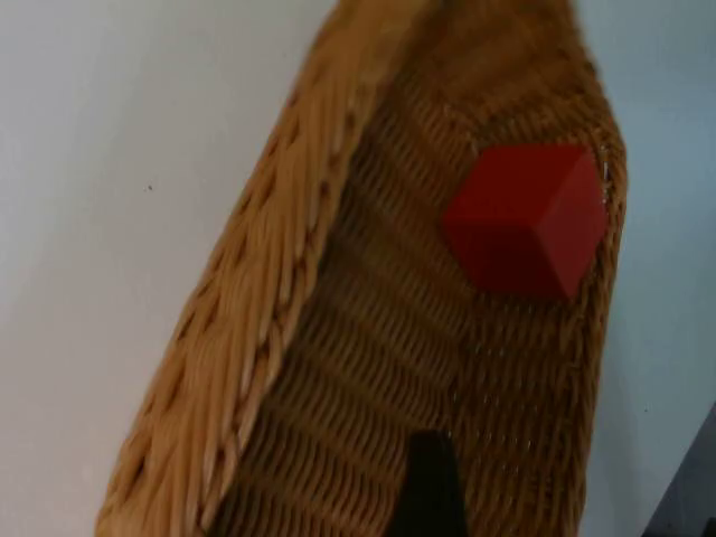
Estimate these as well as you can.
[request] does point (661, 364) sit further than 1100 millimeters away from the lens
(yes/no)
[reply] No.
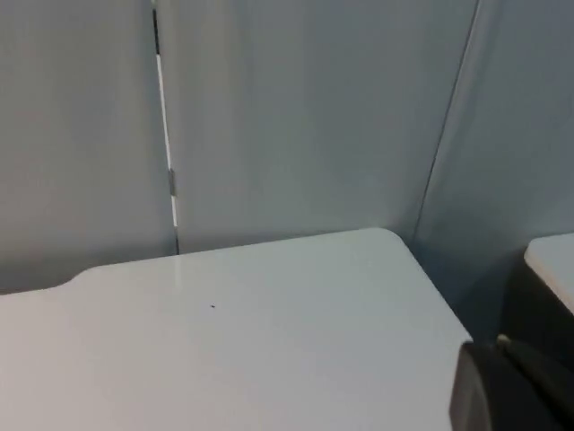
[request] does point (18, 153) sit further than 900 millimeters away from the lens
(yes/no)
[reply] No.
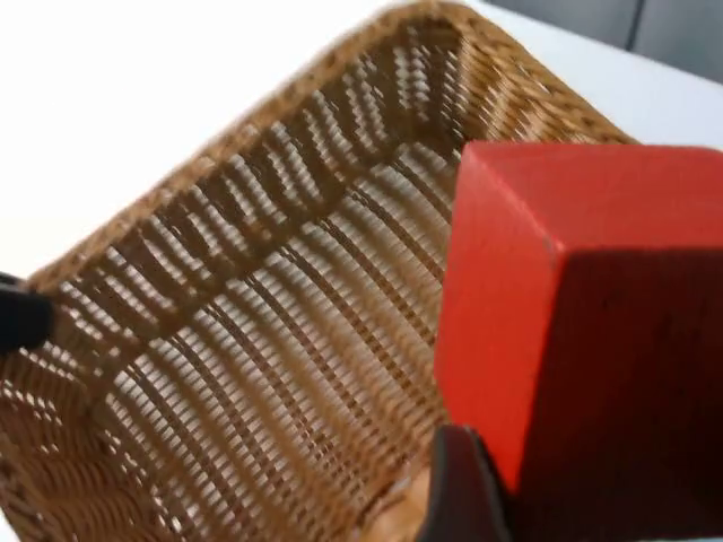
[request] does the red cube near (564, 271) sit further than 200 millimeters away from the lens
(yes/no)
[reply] No.
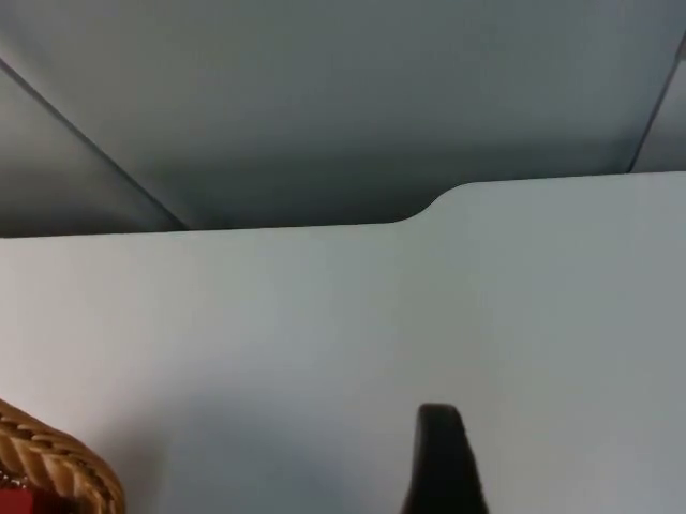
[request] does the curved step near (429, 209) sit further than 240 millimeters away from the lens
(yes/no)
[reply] Yes.
